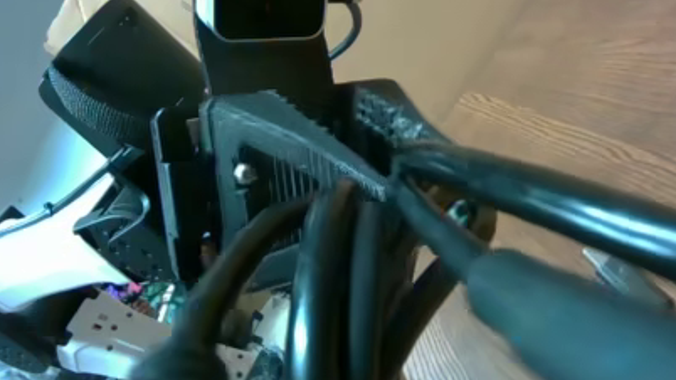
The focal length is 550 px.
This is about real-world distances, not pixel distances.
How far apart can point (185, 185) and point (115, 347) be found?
0.34 meters

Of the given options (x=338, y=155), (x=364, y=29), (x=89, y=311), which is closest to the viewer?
(x=338, y=155)

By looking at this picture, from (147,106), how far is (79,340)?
0.31m

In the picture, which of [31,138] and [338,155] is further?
[31,138]

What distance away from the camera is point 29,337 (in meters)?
0.45

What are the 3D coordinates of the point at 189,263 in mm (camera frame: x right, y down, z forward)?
(-53, 26, 194)

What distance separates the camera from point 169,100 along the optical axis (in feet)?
0.81

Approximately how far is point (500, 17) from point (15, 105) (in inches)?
126.71

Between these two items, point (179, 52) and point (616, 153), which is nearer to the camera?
point (179, 52)

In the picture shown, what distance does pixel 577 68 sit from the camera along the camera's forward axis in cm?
71.7

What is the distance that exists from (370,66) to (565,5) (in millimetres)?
338

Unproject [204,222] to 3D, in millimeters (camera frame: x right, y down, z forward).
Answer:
(-48, 12, 197)

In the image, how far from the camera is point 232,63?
192 millimetres

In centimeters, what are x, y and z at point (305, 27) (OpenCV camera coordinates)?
(-1.2, -5.9, 19.8)

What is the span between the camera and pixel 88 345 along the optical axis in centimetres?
46.2

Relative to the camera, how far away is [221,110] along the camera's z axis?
17.0cm

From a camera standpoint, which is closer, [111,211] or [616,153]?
[111,211]

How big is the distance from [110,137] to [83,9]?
0.78 m

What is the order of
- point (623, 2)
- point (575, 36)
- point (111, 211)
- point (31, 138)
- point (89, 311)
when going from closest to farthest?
point (111, 211) < point (89, 311) < point (623, 2) < point (575, 36) < point (31, 138)

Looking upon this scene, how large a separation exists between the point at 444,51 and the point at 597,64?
0.37 meters

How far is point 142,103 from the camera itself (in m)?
0.24

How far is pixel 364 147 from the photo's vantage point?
0.613ft

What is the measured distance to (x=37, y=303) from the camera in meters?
0.45
